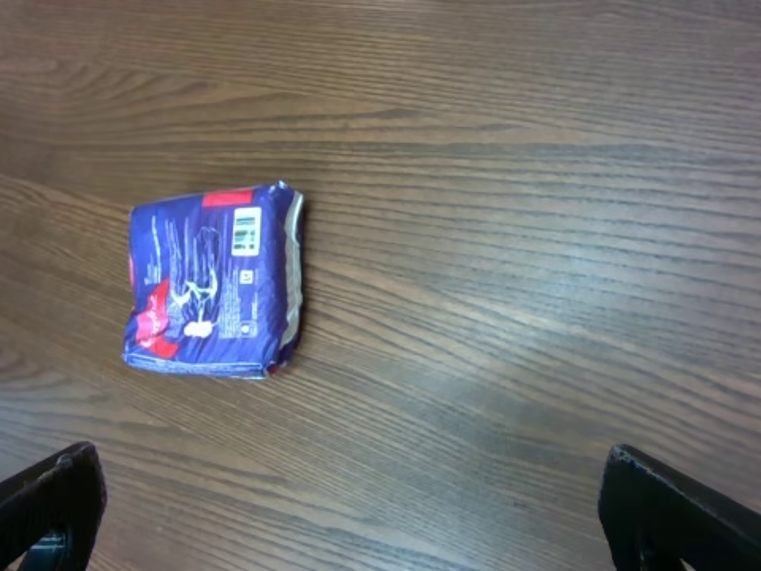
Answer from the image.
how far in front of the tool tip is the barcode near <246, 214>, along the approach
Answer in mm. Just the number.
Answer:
257
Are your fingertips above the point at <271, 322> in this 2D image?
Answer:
no
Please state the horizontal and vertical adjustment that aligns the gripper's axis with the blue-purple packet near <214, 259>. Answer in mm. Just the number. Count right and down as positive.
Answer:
[-91, 57]
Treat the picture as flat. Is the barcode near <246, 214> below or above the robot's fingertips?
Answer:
above
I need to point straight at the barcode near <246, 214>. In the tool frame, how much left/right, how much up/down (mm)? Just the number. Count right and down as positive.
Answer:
[-70, 29]
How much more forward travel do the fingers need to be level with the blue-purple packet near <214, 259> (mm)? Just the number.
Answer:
248
